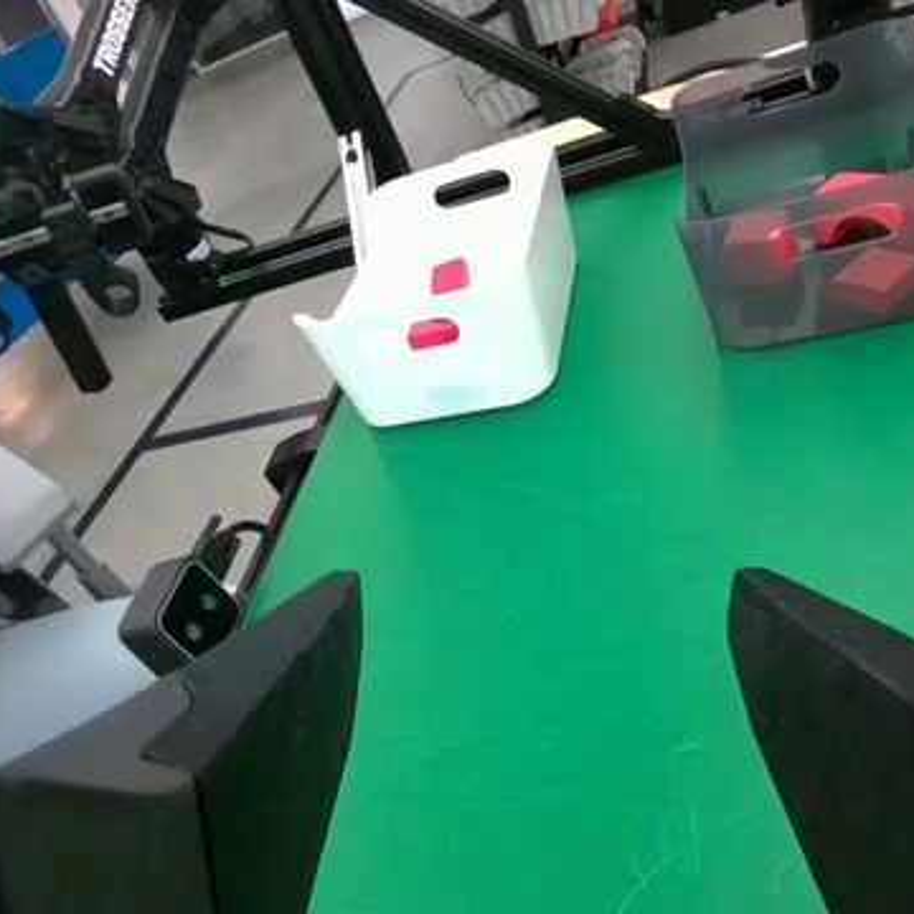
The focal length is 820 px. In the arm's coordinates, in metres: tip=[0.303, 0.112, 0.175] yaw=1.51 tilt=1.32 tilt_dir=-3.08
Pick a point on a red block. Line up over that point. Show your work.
Red block: pixel (879, 280)
Spot straight below the gripper: below the image
Error right in the image ~ 0.127 m
Error up in the image ~ 0.265 m
Image right, in the arm's axes = (cos(yaw), sin(yaw)) = (cos(1.51), sin(1.51)) = (0.061, 0.998)
Image up, in the arm's axes = (-sin(yaw), cos(yaw)) = (-0.998, 0.061)
Move = error right * image right + error up * image up = 0.127 * (0.061, 0.998) + 0.265 * (-0.998, 0.061) = (-0.257, 0.143) m
Target = tip + move = (0.303, 0.112) + (-0.257, 0.143) = (0.046, 0.255) m
Distance to move = sqrt((-0.257)**2 + 0.143**2) = 0.294 m
Already lined up (within 0.02 m)? 0.294 >= 0.02, so no
